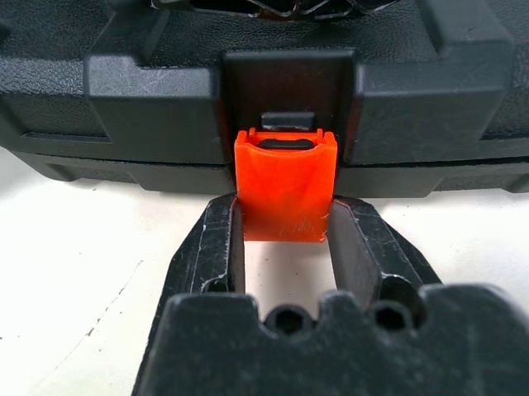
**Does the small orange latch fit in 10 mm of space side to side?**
No.

